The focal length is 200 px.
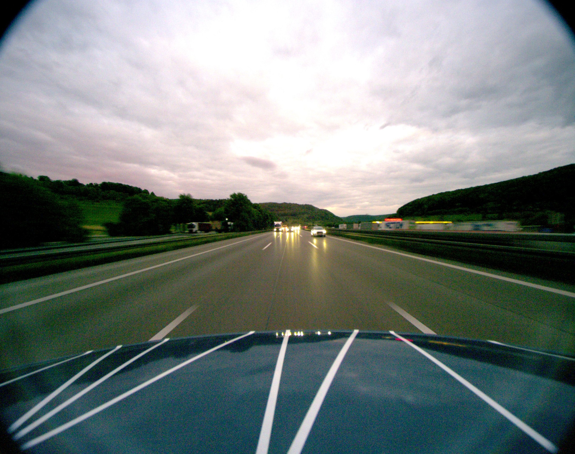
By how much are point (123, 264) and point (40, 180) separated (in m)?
35.0

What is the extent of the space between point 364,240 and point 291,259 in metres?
12.2

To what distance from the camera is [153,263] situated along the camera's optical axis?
1049 centimetres

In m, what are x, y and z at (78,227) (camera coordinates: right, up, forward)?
(-37.01, 0.40, 35.61)

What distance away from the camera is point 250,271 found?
303 inches

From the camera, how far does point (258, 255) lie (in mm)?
12028

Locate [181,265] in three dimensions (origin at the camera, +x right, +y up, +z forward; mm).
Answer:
(-5020, -1710, 9439)

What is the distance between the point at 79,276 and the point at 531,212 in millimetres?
16725

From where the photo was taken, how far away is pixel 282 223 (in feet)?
254

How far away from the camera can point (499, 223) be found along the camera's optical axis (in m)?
45.2

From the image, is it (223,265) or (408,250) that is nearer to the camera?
(223,265)

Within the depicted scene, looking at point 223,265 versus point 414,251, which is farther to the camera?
point 414,251

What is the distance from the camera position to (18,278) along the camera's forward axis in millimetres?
6979

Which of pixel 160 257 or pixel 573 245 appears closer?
pixel 573 245

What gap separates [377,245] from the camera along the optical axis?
16.2 m

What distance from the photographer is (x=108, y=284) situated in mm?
6386

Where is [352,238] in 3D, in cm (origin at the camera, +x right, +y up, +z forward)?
(753, -111, 2365)

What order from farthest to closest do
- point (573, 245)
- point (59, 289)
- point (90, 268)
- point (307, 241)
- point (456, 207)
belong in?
point (456, 207) → point (307, 241) → point (90, 268) → point (59, 289) → point (573, 245)

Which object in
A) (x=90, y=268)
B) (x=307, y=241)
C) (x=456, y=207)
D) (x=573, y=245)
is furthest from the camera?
(x=456, y=207)

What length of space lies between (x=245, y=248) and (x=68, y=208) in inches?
1881

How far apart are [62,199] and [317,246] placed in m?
50.9

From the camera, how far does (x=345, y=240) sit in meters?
22.2

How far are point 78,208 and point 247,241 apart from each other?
3886cm
